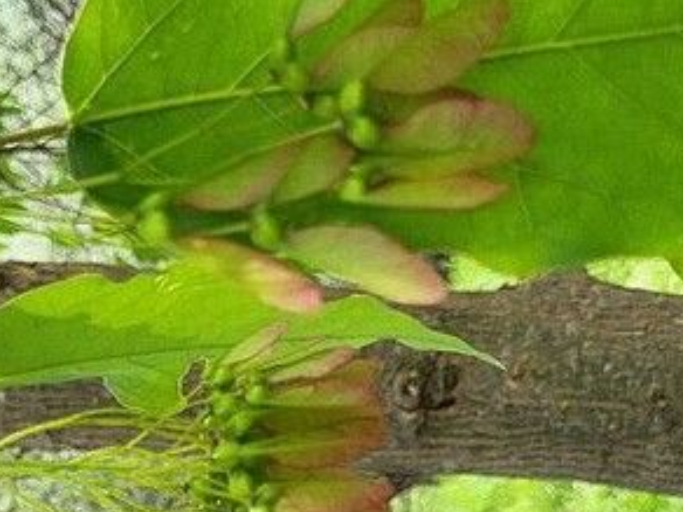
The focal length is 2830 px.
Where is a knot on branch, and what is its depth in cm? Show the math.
Position in the image: (419, 391)
Edges: (398, 440), (438, 356)
Size in pixels = sqrt((438 - 398)**2 + (440 - 356)**2) = 93 px
True size ~ 3.4 cm
Distance = focal length * true size / size in pixels = 2830 * 3.4 / 93 = 103.5 cm
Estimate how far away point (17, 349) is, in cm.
56.7
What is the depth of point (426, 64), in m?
0.50
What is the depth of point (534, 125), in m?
0.51
